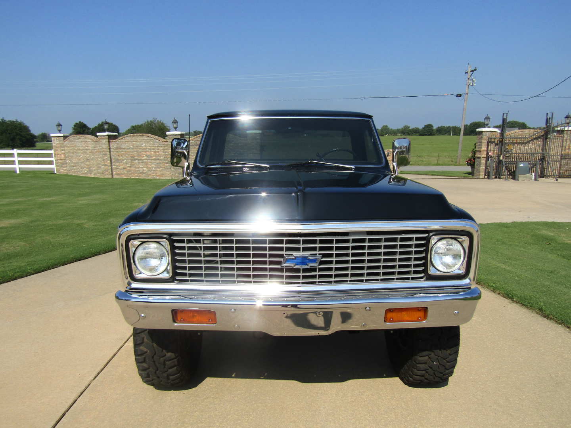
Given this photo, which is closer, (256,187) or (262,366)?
(256,187)

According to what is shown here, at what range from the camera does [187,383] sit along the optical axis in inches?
112

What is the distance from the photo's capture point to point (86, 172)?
2262 cm

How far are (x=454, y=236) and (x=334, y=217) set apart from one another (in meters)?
0.67

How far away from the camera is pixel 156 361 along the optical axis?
2.66 meters

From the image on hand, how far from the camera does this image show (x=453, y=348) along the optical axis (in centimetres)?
268

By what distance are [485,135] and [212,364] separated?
66.1ft

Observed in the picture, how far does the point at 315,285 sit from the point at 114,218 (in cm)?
782

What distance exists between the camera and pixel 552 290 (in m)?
4.45

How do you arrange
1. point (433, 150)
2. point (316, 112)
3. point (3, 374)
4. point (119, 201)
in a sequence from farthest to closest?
point (433, 150)
point (119, 201)
point (316, 112)
point (3, 374)

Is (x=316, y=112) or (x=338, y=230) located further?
(x=316, y=112)

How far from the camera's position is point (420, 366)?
2.72 m

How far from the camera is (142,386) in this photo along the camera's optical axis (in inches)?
112

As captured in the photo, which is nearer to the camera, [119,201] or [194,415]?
[194,415]

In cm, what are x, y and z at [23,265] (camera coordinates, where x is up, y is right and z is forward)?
(-64, -325, 539)

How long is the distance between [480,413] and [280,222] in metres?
1.63

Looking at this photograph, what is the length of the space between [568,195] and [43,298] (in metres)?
14.5

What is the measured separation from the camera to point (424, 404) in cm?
263

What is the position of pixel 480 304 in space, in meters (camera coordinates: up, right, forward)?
(-0.88, 1.91, 4.25)

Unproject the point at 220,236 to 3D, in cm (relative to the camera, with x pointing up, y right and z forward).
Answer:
(-12, -34, 228)

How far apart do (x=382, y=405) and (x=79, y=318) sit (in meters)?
2.70

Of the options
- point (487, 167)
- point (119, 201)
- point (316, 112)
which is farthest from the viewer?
point (487, 167)

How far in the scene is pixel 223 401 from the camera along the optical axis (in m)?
2.67
